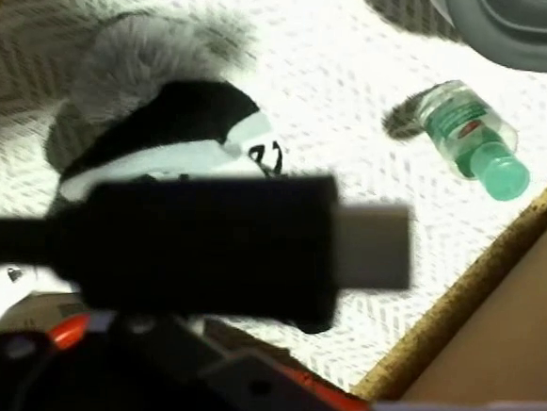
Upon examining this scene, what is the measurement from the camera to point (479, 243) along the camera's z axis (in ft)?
1.646

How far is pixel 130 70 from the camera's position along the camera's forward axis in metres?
0.371

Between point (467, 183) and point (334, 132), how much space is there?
0.334ft

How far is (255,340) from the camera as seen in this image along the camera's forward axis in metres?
0.522

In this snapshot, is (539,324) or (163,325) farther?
(539,324)

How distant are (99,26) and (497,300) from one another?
0.335m

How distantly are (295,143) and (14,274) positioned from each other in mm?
200

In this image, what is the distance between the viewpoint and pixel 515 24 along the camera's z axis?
0.337 metres

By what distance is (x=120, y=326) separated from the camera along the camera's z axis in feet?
0.377

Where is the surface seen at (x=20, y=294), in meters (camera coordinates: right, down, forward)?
(-0.162, 0.057, 0.440)

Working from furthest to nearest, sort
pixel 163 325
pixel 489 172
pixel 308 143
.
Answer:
pixel 308 143 > pixel 489 172 > pixel 163 325

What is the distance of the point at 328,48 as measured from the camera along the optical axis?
0.429 meters

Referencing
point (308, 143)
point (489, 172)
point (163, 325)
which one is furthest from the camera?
point (308, 143)

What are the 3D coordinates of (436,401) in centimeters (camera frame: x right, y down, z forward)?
(12.1, 14.5, 52.1)

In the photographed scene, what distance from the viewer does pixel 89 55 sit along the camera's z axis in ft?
1.264

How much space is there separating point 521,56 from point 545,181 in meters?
0.168

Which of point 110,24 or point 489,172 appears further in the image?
point 110,24

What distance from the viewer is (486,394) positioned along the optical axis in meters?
0.480

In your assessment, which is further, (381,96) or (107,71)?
(381,96)

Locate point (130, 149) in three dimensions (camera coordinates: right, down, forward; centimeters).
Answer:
(-7.2, -2.8, 34.3)

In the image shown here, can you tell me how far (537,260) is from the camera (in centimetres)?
48.5

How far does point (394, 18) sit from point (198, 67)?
0.130 m

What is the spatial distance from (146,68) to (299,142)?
12.5 cm
